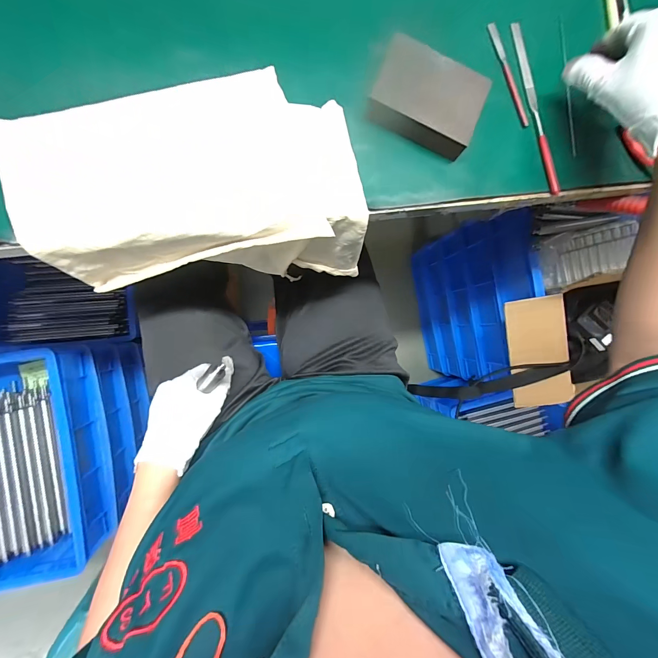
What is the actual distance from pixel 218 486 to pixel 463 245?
734mm

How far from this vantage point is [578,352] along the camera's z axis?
0.52 meters

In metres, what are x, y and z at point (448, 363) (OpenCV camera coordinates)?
(0.361, 0.105, 0.954)

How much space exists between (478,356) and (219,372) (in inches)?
25.62

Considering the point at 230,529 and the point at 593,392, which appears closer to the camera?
the point at 230,529

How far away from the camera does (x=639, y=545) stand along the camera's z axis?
0.16 metres

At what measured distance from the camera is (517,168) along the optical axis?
31.6 cm

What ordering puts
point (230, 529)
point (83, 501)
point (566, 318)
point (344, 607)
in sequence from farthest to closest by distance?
point (83, 501), point (566, 318), point (230, 529), point (344, 607)

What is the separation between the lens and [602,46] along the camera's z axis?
0.925 ft

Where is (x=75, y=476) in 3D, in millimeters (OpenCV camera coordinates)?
(-461, 268, 576)

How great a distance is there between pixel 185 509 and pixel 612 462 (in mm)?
271

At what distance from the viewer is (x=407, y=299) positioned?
3.663ft

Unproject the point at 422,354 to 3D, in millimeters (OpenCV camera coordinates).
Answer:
(324, 88, 1097)

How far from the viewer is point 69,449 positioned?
57.4 centimetres

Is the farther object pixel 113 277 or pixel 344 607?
pixel 113 277

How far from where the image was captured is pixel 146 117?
0.867 feet

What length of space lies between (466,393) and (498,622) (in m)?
0.50

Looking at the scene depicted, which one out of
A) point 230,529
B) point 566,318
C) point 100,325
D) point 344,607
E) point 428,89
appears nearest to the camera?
point 344,607

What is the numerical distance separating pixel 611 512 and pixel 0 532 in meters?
0.88

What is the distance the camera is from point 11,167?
0.24 meters

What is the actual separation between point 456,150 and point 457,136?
0.042 feet

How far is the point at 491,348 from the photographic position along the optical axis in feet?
2.44

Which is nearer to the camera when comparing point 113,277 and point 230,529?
point 230,529
